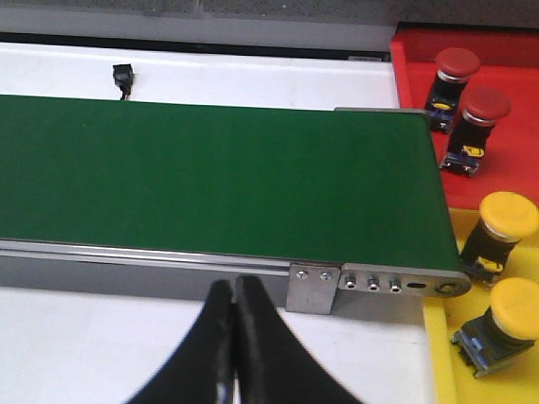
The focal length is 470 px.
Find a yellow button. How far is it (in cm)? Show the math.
Pixel: (514, 295)
Edges: (514, 277), (514, 337)
Span in pixels = 337 - 277 = 60 px
True span ≈ 3.5 cm
Depth = focal length · true span / span in pixels = 470 · 3.5 / 60 = 27.4 cm
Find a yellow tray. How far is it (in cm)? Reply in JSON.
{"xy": [502, 397], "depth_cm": 31.0}
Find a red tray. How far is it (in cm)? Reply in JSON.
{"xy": [508, 54], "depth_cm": 51.7}
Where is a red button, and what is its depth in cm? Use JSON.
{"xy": [458, 61], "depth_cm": 41.8}
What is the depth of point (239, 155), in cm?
36.6
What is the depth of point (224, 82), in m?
0.532
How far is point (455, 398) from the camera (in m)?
0.284
